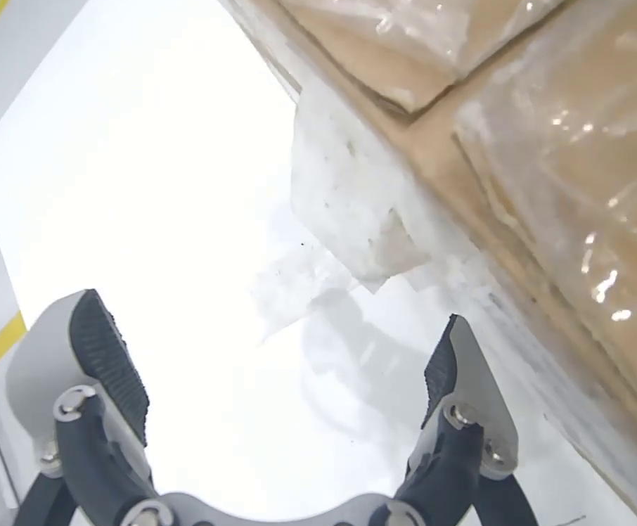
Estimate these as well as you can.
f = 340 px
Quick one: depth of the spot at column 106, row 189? 299 millimeters
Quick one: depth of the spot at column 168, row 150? 281 millimeters
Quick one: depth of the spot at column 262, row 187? 252 millimeters
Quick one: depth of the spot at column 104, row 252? 293 millimeters
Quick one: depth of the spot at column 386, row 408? 211 millimeters
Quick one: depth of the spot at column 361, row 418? 214 millimeters
